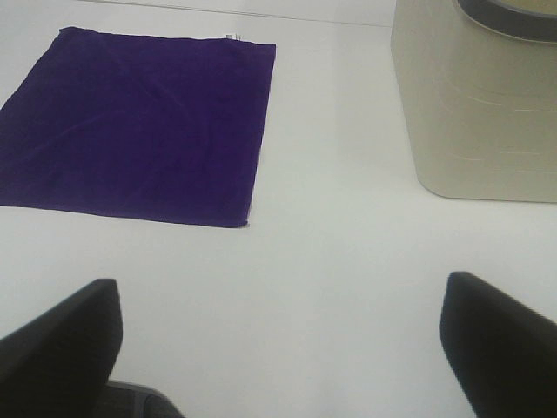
Estimate the distance from the camera to pixel [383, 347]. 36.8 cm
What depth does the camera see pixel [509, 229] at? 44.9 cm
Estimate the real-world distance between pixel [85, 251] and pixel [305, 178]. 23.7 cm
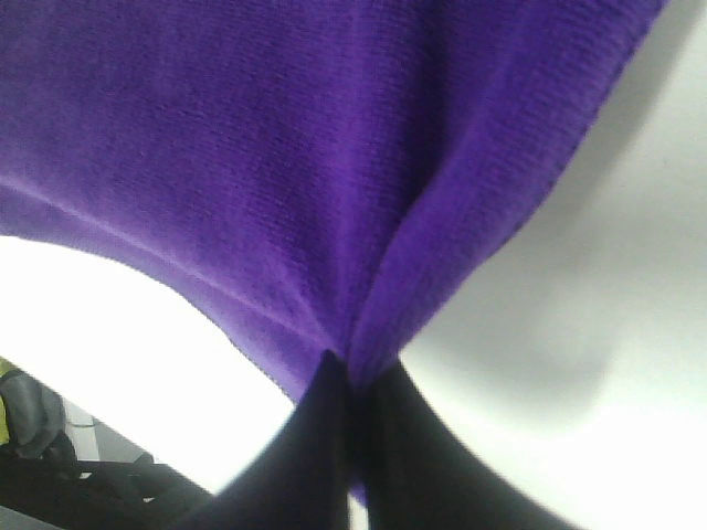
Estimate the distance from the camera to pixel [444, 493]. 6.8 cm
What depth does the camera see pixel [541, 167] at? 11.5 cm
Estimate the real-world distance between pixel [541, 167] and pixel [221, 236]. 8.7 cm
